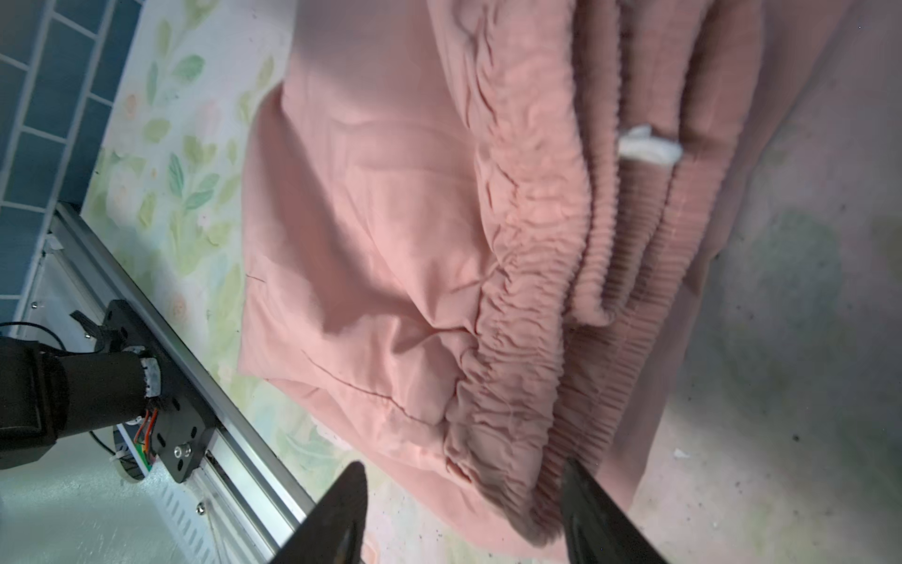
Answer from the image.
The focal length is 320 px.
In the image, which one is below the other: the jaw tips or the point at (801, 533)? the point at (801, 533)
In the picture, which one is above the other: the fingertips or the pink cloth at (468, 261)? the pink cloth at (468, 261)
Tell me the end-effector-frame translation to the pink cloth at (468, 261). right by 0.6 centimeters; up by 3.6 centimeters; forward by 6.9 centimeters
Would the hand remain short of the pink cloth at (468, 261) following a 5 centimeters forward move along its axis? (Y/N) Y
